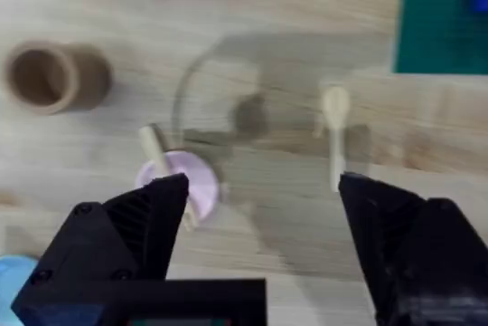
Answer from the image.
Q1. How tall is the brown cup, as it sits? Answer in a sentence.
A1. The brown cup rises 5.7 cm from the table.

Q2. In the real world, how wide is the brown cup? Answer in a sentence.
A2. The width across the brown cup works out to 5.2 cm.

